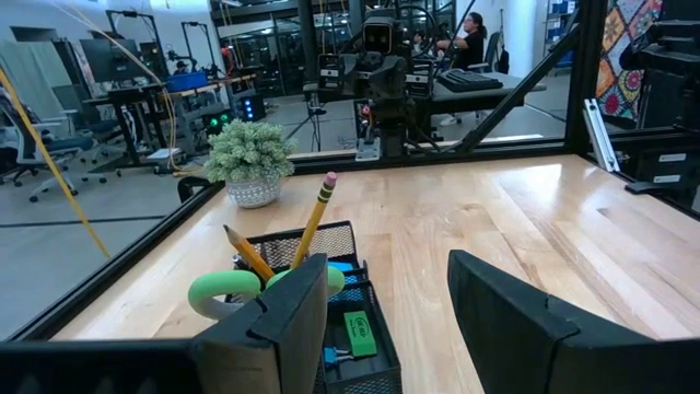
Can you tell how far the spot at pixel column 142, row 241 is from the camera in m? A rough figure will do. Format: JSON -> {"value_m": 0.52}
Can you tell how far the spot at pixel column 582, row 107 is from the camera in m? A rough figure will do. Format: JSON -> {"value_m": 0.67}
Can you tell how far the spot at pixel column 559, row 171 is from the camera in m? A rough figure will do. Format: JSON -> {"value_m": 0.63}
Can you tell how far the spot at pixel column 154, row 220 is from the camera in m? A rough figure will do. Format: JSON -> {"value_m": 2.98}
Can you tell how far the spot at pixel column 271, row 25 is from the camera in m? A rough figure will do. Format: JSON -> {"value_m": 5.02}
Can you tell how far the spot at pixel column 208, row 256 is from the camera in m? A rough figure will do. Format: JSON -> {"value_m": 0.48}
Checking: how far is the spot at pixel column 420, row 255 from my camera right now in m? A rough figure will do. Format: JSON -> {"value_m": 0.43}
